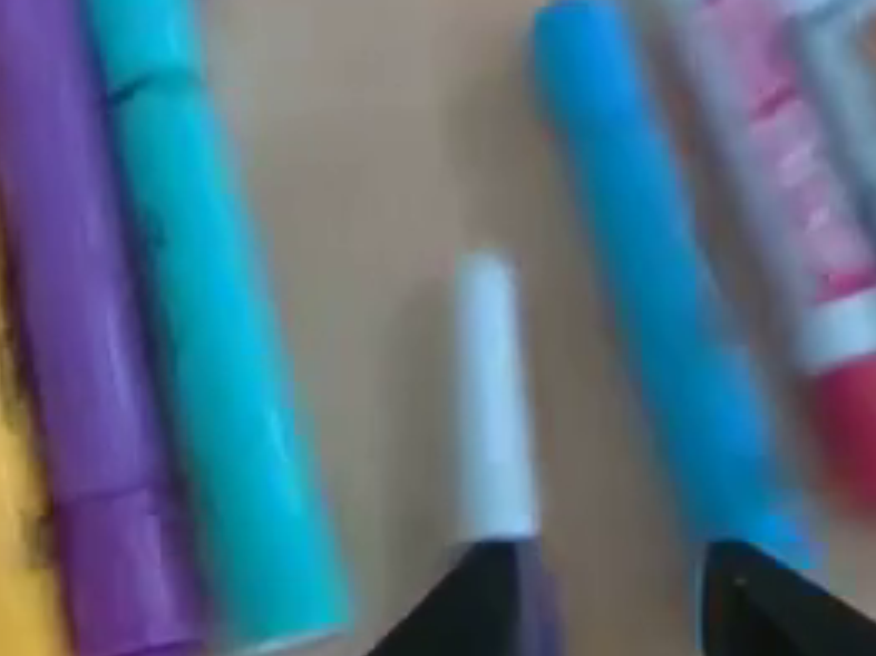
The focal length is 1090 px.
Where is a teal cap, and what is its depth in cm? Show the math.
Position in the image: (145, 21)
Edge pixels: (92, 23), (190, 1)
Span in the image = √((190 − 92)² + (23 − 1)²) = 100 px
Real span ≈ 1.6 cm
Distance from the camera = focal length × real span ÷ span in the image = 1090 × 1.6 ÷ 100 = 17.4 cm
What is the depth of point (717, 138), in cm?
20.1
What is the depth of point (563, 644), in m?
0.18
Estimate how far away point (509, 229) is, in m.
0.20
